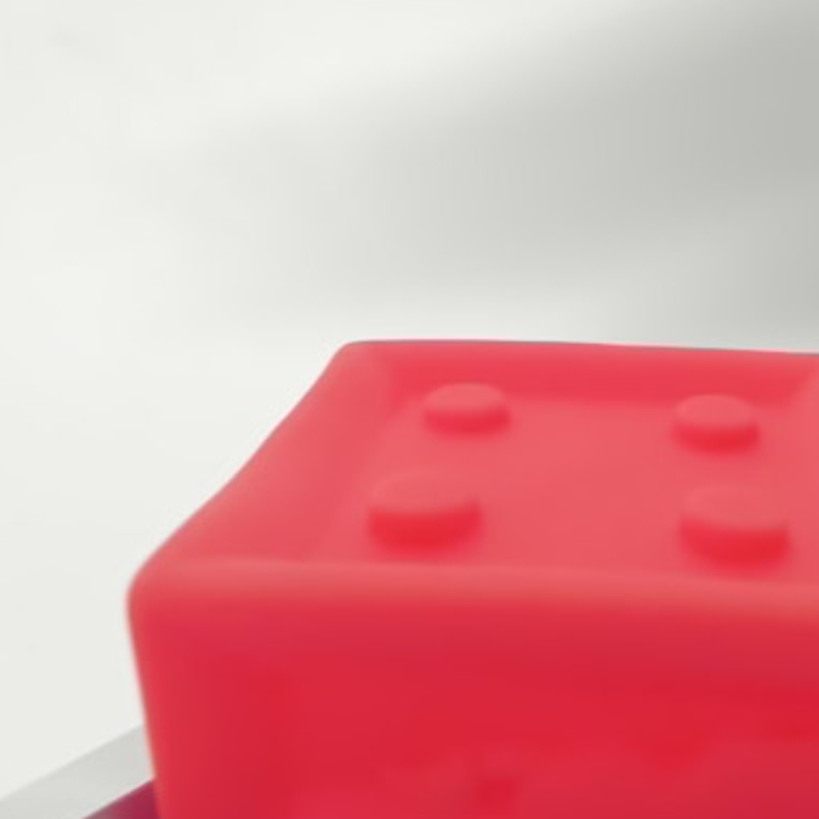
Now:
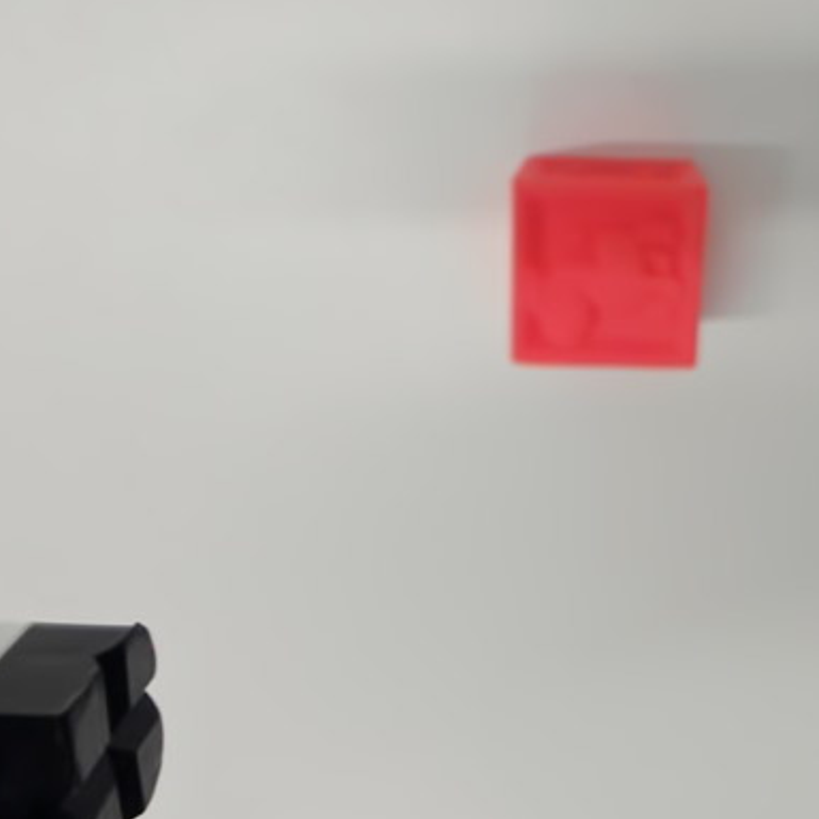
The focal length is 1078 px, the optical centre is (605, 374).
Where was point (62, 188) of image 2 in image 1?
out of view
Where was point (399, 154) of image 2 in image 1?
out of view
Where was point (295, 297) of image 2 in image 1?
out of view
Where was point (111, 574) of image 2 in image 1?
out of view
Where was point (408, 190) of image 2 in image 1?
out of view
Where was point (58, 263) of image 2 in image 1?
out of view
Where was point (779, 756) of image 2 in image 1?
out of view
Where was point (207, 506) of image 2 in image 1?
out of view
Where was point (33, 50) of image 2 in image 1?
out of view
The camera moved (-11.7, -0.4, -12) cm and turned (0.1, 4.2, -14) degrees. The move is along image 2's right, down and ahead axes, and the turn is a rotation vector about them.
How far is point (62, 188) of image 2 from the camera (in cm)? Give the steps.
Match in image 1: out of view, so can't triangulate
Depth by eye: about 34.8 cm
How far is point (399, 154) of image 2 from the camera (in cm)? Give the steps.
Match in image 1: out of view, so can't triangulate
Depth by eye: about 34.4 cm
